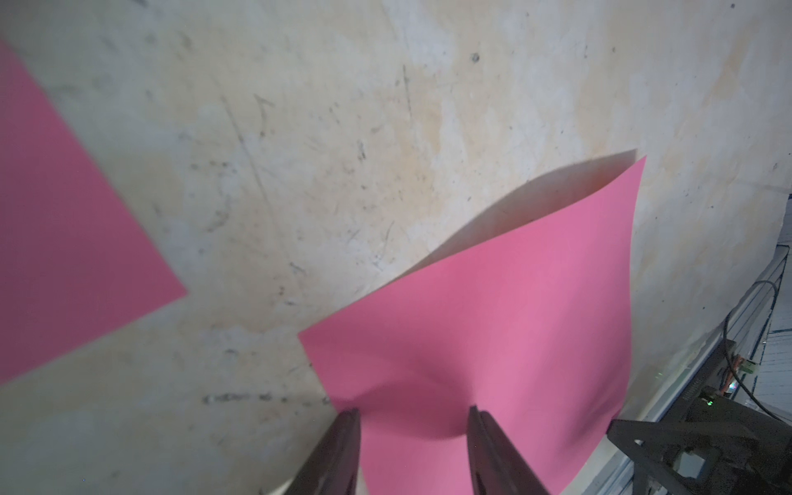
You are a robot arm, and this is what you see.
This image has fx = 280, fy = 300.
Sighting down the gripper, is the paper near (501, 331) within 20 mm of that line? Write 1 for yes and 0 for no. 0
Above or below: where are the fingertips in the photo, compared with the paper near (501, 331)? below
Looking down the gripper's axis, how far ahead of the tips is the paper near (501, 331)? 2.9 cm
